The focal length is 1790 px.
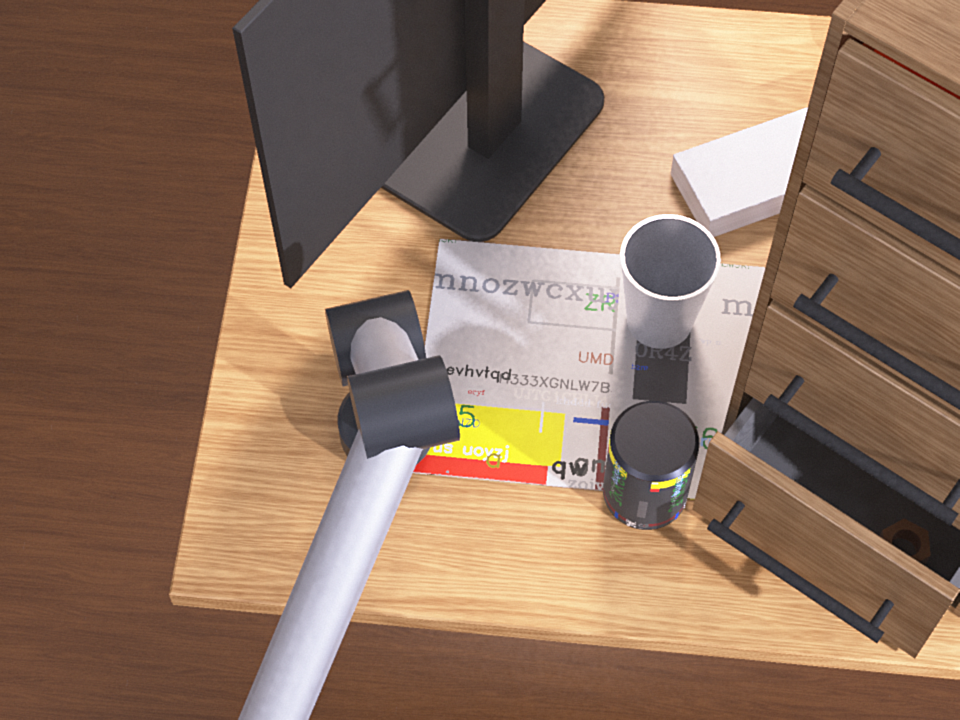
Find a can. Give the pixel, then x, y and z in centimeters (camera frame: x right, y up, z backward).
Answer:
(650, 464), at (13.9, -8.5, -145.7)

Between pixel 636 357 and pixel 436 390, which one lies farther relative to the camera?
pixel 636 357

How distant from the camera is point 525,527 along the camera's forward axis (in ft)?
5.096

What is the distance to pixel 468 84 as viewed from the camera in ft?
5.375

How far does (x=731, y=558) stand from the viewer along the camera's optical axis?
1.539 m

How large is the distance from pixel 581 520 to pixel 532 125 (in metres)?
0.413

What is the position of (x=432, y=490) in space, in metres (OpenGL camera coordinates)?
(-0.042, -0.115, -1.570)

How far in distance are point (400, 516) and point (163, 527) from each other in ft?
3.538

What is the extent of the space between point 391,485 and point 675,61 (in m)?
0.685

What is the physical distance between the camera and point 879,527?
1.536 metres

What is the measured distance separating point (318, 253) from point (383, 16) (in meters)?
0.239

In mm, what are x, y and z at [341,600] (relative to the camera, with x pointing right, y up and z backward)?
(-101, -175, -1301)

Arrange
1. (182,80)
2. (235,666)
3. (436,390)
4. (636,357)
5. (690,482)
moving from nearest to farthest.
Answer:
1. (436,390)
2. (690,482)
3. (636,357)
4. (235,666)
5. (182,80)

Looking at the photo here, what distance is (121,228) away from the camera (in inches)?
110.17

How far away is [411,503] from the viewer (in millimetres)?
1564

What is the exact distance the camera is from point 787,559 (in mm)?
1497

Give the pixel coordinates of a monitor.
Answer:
[382, 100]

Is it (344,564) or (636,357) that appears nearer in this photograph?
(344,564)

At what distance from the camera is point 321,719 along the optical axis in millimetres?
2428
